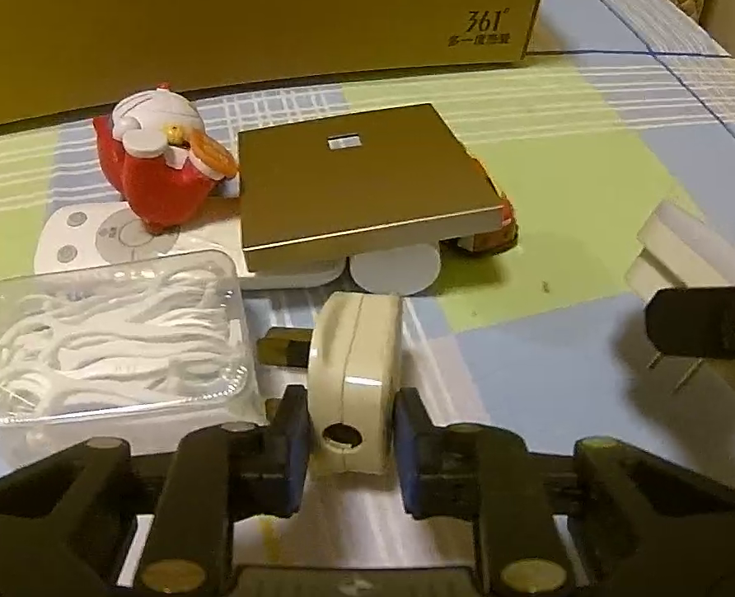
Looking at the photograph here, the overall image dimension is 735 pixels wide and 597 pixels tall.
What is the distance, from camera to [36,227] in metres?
0.226

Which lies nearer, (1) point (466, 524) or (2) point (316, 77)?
(1) point (466, 524)

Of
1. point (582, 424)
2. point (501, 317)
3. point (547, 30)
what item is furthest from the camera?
point (547, 30)

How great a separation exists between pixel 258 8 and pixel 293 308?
0.461ft

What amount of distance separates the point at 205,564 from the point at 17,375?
123 millimetres

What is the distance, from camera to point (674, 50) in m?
0.361

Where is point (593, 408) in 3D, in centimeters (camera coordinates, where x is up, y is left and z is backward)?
(-3.8, -7.6, -19.7)

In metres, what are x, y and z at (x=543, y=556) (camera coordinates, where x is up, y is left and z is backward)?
(-0.031, -0.021, -0.067)

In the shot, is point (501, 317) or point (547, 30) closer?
point (501, 317)

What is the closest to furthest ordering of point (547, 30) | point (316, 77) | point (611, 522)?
point (611, 522) → point (316, 77) → point (547, 30)

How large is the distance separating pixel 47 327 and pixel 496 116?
227 millimetres

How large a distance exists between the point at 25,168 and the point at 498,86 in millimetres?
242

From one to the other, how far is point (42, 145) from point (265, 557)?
0.214 m

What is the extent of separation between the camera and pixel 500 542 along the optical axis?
70 mm

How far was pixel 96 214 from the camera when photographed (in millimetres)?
213

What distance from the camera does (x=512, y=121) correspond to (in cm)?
29.0

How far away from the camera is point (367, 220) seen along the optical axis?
0.648 ft

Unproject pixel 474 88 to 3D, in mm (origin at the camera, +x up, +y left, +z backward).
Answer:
(109, -56, -305)

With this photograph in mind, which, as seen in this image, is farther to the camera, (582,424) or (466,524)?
(582,424)

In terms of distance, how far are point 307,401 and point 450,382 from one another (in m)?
0.072

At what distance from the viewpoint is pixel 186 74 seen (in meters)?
0.270

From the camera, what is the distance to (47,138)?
0.258 metres

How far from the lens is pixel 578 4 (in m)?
0.383
